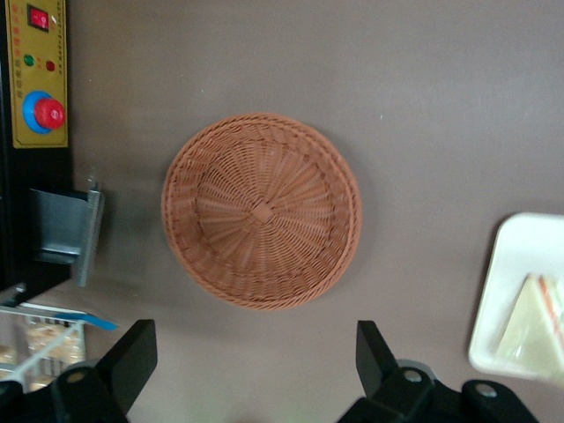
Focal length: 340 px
The approach-axis offset between the TCP and the basket at (263, 215) is 373 mm.
